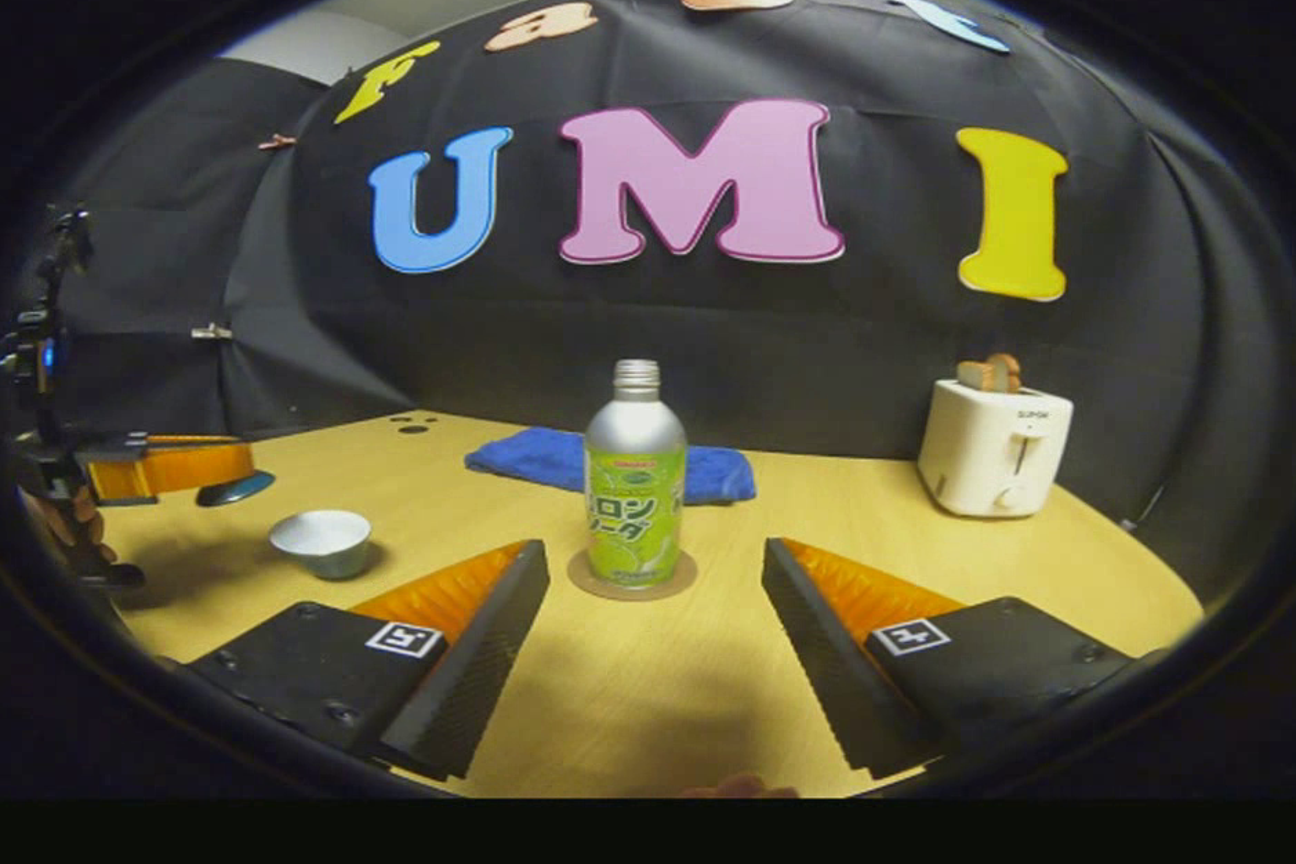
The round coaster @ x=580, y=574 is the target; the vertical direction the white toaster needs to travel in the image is down.
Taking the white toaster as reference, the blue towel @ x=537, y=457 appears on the left side in the photo.
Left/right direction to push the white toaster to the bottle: left.
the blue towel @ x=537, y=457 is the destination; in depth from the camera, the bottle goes farther
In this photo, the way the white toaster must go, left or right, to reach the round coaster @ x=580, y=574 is left.
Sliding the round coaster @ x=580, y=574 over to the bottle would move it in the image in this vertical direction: up.
